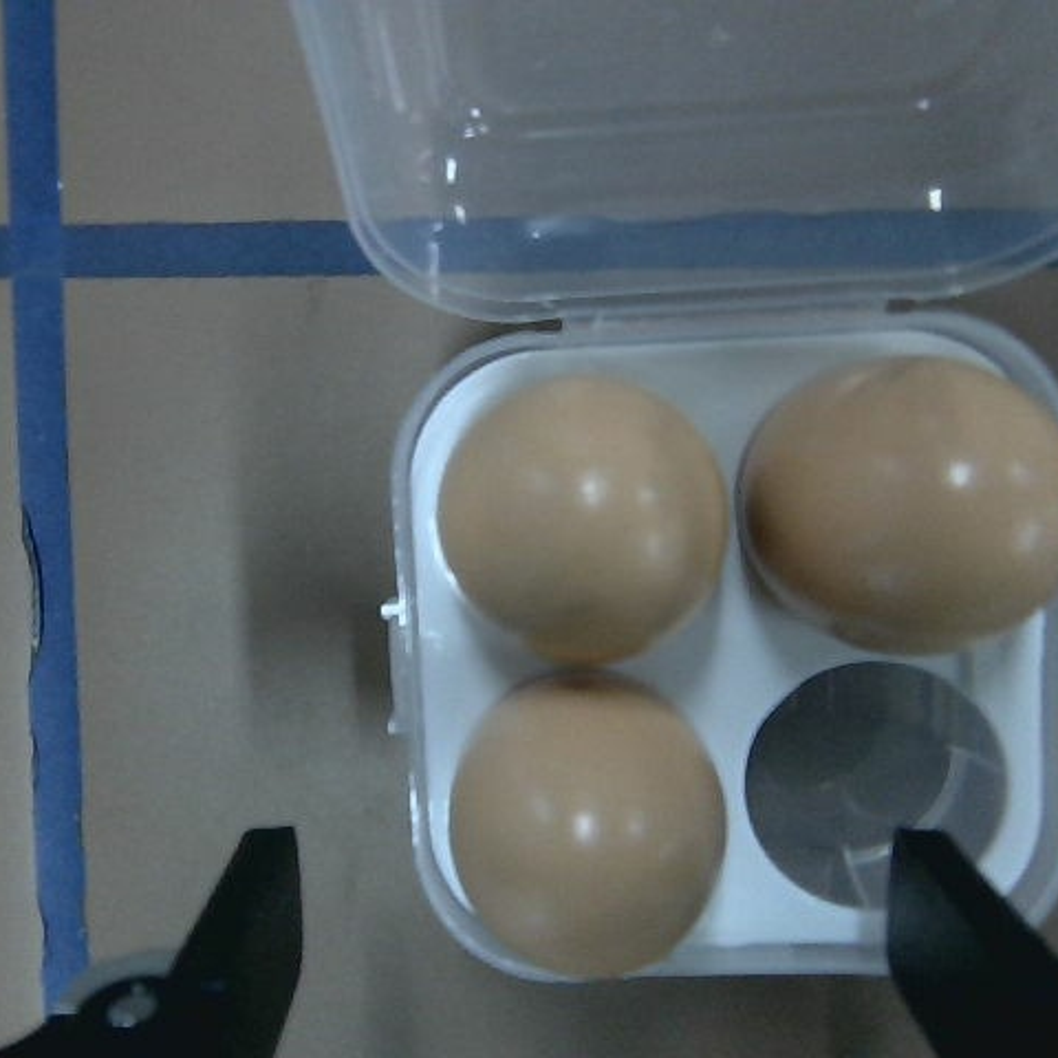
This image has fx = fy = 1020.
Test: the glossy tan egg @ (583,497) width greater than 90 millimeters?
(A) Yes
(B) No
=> (B)
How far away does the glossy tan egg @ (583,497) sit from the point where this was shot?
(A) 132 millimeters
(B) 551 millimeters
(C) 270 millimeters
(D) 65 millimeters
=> (A)
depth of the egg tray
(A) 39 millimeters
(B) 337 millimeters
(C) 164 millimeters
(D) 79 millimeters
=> (C)
